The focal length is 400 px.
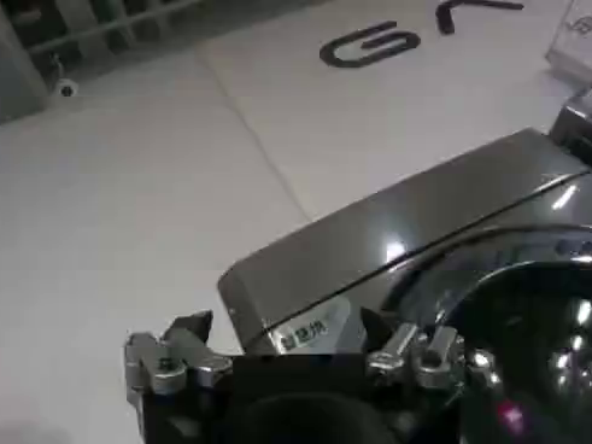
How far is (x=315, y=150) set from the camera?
2.047 metres

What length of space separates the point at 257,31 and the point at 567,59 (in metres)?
1.909

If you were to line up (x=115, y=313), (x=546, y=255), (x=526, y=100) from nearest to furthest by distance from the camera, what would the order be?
(x=546, y=255) < (x=115, y=313) < (x=526, y=100)

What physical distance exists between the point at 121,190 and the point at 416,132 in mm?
1542

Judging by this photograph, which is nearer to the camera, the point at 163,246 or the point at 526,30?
the point at 163,246

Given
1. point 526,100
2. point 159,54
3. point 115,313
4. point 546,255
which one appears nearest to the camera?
point 546,255

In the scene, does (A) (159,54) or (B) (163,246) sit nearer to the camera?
(B) (163,246)

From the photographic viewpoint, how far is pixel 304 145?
81.66 inches

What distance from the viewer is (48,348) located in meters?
1.512

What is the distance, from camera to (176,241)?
177.6 centimetres

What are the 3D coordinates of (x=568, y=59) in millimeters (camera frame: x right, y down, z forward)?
(1381, -824, 2108)

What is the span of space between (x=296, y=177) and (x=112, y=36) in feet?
6.598

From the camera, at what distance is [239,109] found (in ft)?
7.633

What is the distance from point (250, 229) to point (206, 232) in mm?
202

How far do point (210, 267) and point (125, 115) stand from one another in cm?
134.1

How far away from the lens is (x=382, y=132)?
6.799 ft

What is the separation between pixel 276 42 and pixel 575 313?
259.4 centimetres

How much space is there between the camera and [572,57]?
2.089m

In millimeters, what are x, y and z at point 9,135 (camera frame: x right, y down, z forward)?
(-1867, -561, 2468)

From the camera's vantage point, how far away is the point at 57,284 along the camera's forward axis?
1700mm

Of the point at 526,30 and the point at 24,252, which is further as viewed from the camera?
the point at 526,30

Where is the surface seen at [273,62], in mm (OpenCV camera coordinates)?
(-154, -1042, 2603)

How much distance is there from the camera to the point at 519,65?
89.76 inches
